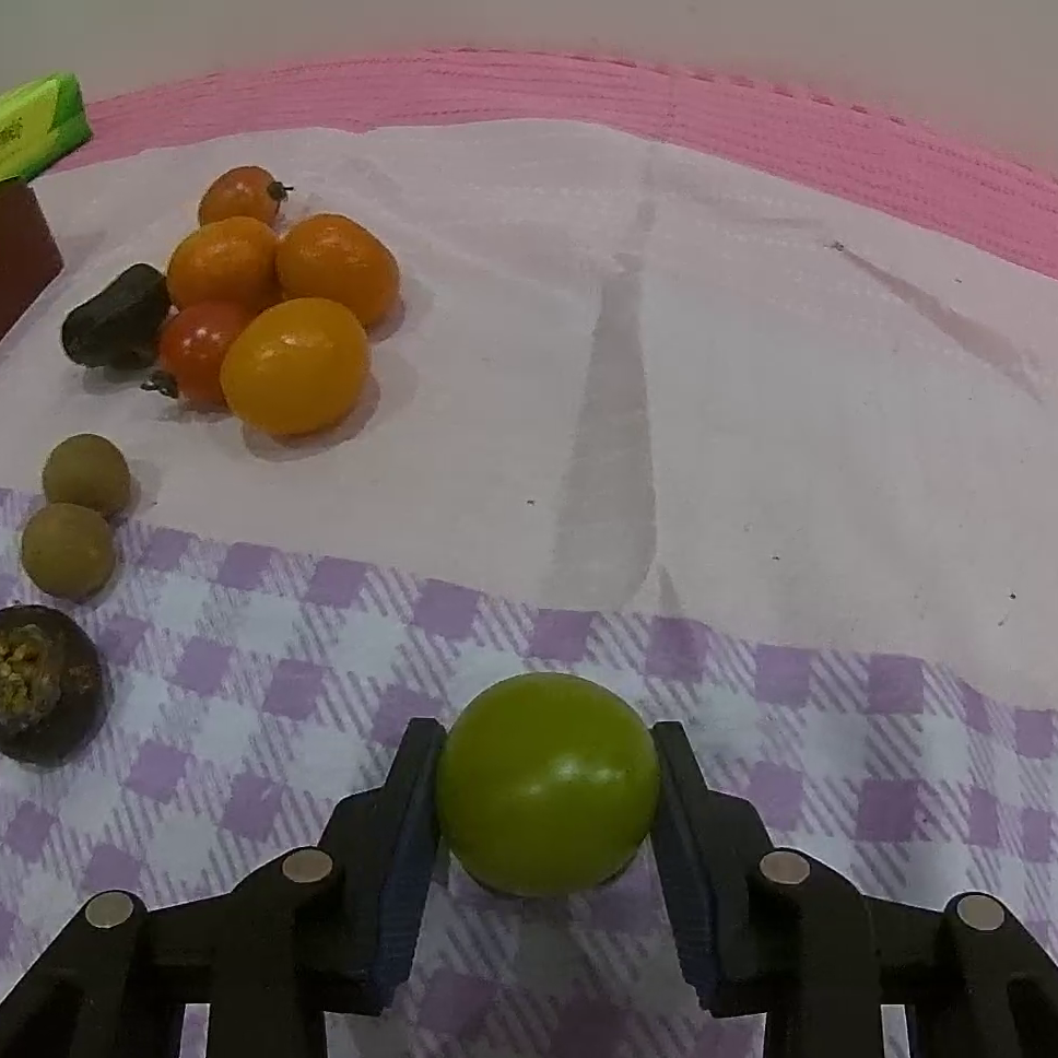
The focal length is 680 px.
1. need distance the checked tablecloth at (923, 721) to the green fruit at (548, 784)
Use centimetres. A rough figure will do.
Estimated: 9cm.
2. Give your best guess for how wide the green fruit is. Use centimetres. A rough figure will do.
Approximately 3cm.
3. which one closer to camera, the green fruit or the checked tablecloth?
The green fruit is the nearer one.
